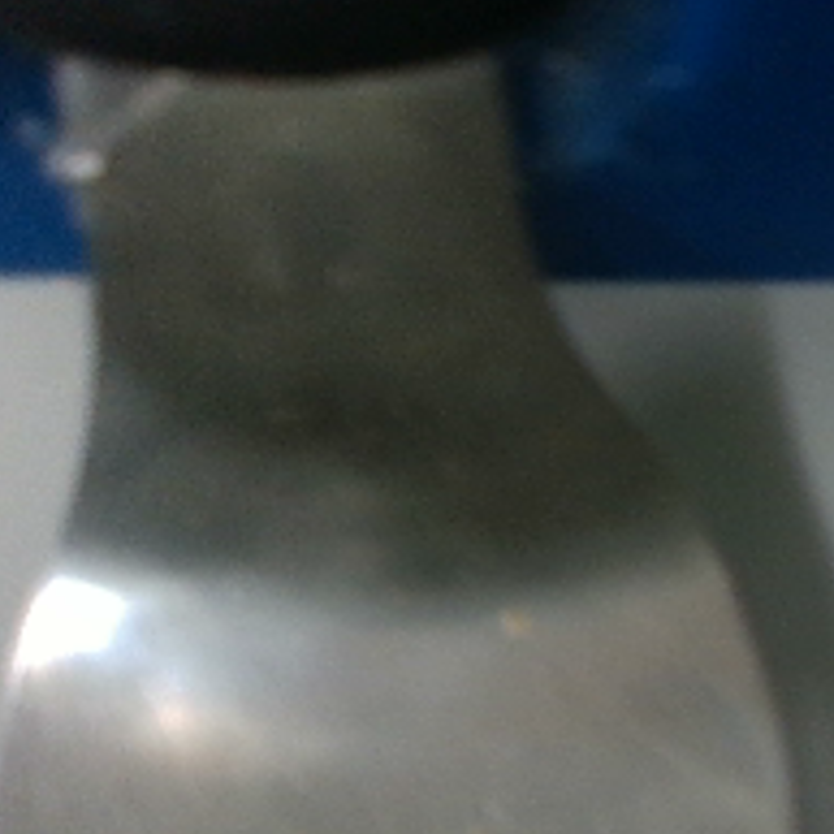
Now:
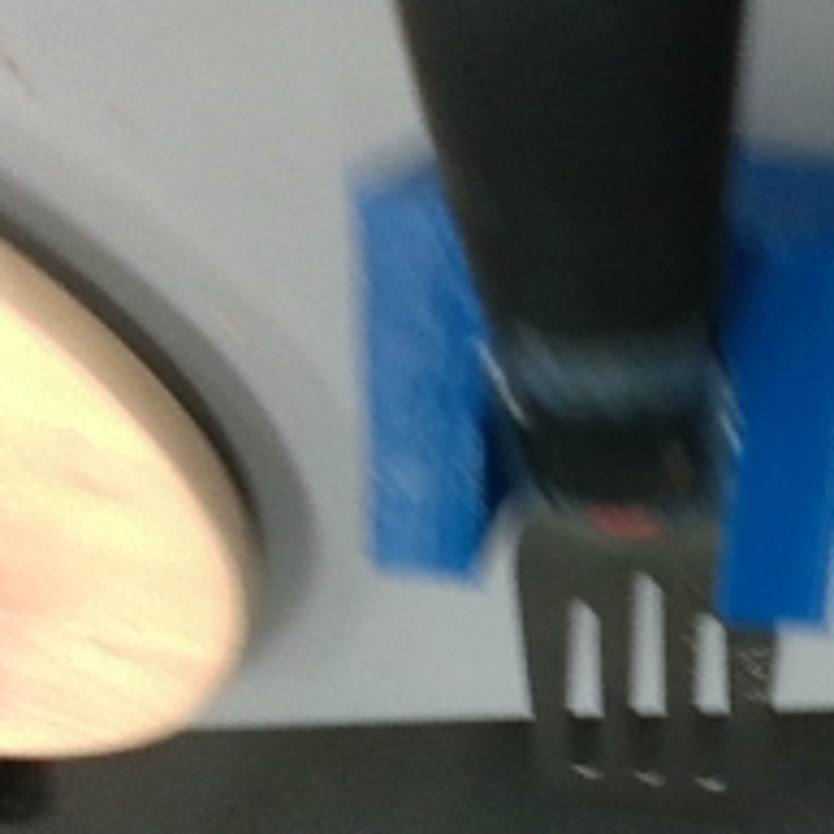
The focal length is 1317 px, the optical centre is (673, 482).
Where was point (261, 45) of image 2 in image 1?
out of view
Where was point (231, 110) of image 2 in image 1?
out of view
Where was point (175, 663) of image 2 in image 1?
out of view
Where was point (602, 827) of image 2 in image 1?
out of view
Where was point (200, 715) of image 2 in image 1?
out of view
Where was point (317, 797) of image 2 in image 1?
out of view
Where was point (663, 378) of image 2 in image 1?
out of view
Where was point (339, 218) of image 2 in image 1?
out of view
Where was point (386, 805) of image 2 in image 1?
out of view
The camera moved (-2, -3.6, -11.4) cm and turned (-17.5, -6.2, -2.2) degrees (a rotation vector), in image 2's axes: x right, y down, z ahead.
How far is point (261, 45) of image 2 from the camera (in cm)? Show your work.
Same point in image 1: out of view, so can't triangulate
Depth by eye: about 15.8 cm
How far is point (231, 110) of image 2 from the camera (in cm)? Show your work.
Same point in image 1: out of view, so can't triangulate
Depth by eye: about 16.3 cm
